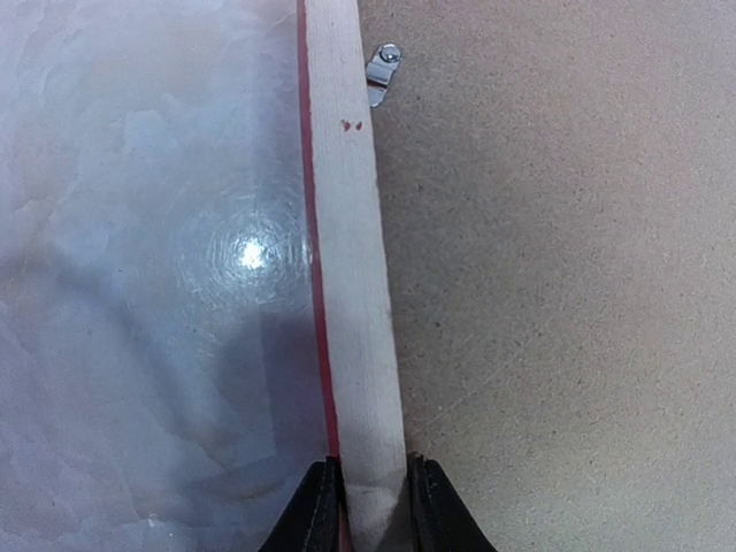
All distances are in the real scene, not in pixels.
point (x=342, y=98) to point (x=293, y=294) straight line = 2.0 inches.
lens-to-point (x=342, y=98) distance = 3.6 inches.
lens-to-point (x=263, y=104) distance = 4.3 inches.
